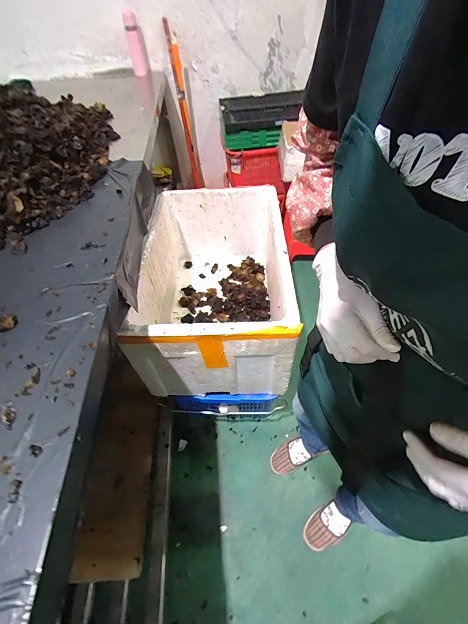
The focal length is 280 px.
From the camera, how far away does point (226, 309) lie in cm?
106.4

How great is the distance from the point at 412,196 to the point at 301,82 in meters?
1.950

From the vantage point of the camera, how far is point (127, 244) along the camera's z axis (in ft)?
2.165

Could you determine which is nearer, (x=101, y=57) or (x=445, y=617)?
(x=445, y=617)

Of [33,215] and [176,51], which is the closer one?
[33,215]

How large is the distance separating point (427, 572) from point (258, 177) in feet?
5.802

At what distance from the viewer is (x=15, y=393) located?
409mm

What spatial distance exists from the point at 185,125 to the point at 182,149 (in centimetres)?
14.9

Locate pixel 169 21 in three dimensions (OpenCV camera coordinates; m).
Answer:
(-0.317, -1.428, 1.386)

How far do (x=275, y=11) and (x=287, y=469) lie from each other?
83.25 inches

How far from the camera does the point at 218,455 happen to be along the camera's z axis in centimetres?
105.2

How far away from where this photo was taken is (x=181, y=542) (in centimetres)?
89.9

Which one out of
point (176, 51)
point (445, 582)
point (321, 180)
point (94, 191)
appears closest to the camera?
point (321, 180)

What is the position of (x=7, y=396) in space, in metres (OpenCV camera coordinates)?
(-0.326, 0.122, 0.406)

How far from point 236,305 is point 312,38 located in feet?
5.215

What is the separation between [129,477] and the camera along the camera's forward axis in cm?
86.9

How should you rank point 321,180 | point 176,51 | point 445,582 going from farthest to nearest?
point 176,51 > point 445,582 > point 321,180

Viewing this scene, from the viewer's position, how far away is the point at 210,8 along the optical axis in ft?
4.366

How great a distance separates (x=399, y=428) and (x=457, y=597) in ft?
3.193

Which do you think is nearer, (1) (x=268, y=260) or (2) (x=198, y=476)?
(2) (x=198, y=476)

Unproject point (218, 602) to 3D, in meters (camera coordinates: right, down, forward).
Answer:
(-0.046, 0.846, 0.822)

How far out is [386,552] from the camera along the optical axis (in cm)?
86.0

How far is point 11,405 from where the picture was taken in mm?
399
